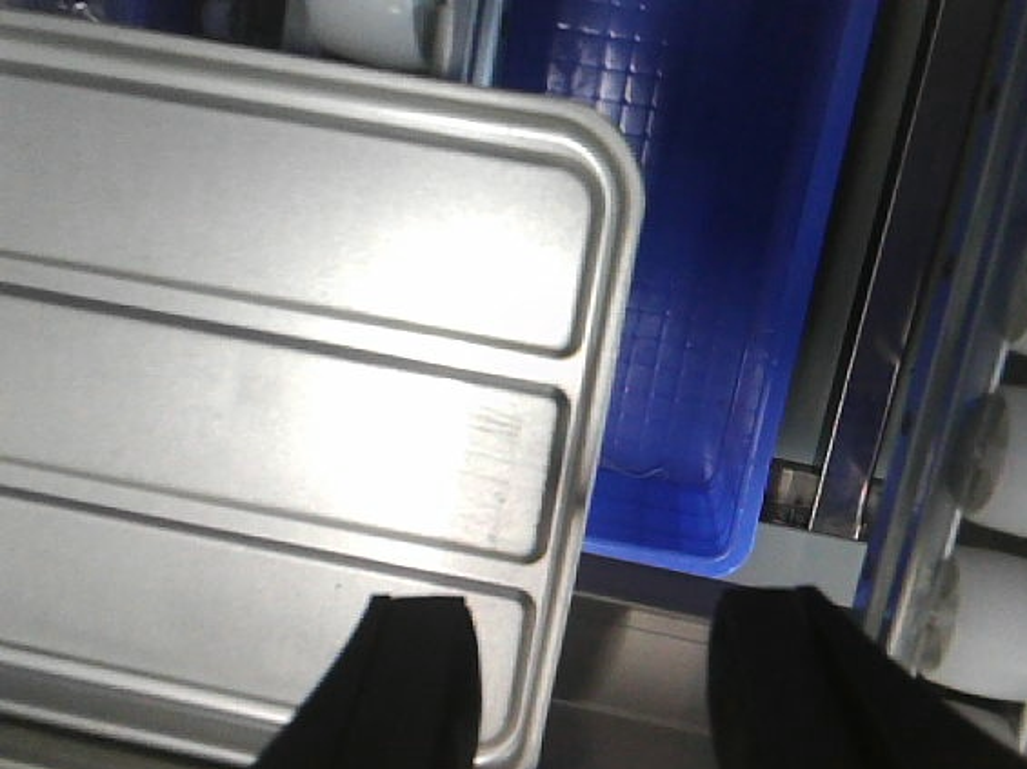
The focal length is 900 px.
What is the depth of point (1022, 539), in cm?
20.2
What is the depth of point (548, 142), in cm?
14.9
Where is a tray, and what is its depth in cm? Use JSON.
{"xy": [273, 366], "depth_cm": 16.4}
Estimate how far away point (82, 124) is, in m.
0.16
